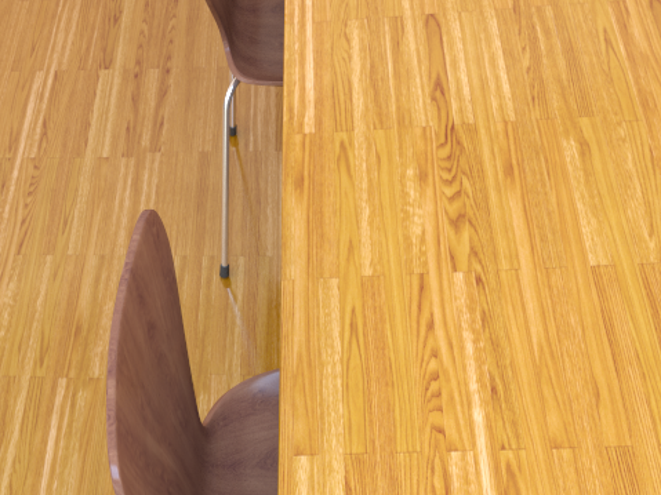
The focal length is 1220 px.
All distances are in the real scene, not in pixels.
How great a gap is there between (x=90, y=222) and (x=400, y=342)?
1204mm

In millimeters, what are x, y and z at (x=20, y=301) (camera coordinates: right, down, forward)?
(-566, 96, 2192)

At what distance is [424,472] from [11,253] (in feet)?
4.42

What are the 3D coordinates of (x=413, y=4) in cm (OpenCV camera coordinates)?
(11, -33, 172)

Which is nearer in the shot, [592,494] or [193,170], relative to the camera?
[592,494]

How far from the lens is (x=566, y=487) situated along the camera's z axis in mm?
1136

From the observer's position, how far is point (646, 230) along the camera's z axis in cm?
138

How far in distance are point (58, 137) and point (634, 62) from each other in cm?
133

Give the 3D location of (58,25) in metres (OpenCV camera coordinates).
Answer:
(-0.63, -0.52, 2.84)

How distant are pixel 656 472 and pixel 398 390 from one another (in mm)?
251

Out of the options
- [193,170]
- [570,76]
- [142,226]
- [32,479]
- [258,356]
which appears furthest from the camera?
[193,170]

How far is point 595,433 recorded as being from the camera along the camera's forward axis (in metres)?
1.18

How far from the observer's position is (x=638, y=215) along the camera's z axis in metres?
1.40

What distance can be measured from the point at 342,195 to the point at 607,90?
0.37 meters

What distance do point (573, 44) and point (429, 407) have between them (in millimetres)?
629

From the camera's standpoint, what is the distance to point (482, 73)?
160 cm

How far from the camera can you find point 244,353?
6.82 feet

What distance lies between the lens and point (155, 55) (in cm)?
273

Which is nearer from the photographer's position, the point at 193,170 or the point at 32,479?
the point at 32,479

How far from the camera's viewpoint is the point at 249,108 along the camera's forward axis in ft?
8.45

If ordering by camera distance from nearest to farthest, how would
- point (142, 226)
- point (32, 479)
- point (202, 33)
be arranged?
point (142, 226), point (32, 479), point (202, 33)

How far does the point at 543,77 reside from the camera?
1586 mm

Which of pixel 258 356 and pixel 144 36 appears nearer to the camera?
pixel 258 356
